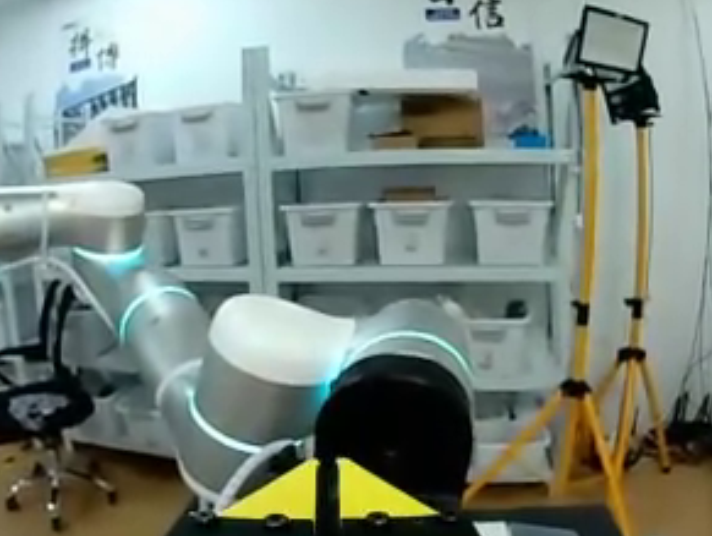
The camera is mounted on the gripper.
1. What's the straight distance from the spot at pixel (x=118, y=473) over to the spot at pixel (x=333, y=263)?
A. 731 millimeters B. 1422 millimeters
B.
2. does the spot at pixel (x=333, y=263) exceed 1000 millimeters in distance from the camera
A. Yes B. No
A.
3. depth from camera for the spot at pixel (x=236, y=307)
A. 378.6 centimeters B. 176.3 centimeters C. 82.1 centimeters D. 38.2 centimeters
D.
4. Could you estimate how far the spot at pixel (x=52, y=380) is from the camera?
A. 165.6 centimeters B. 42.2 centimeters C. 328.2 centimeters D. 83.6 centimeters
A.
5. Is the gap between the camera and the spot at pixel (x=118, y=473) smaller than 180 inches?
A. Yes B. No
A.
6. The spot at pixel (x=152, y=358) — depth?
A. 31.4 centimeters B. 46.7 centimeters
B.
